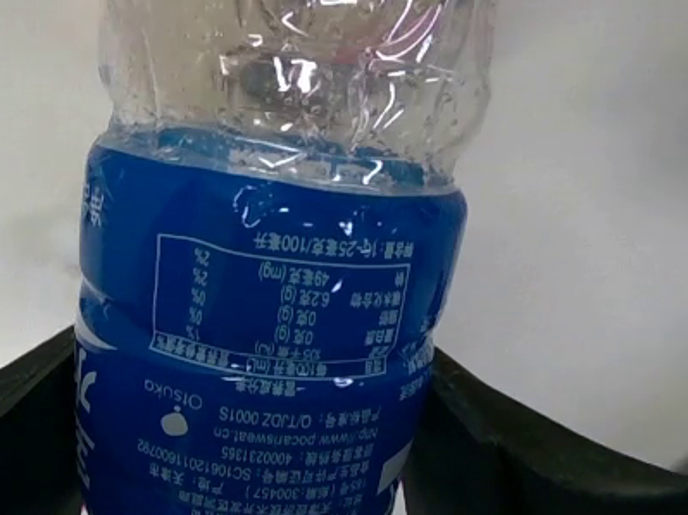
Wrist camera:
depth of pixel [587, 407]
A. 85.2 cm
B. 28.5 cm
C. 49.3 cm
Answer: C. 49.3 cm
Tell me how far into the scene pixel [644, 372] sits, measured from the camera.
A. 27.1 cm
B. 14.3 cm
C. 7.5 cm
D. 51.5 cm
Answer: D. 51.5 cm
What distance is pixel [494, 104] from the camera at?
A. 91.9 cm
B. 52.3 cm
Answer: B. 52.3 cm
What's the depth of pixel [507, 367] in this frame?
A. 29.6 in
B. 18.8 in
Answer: B. 18.8 in
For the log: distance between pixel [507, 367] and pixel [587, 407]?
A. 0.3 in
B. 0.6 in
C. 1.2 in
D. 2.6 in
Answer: D. 2.6 in
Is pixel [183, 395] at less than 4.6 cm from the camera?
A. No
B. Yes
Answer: A. No
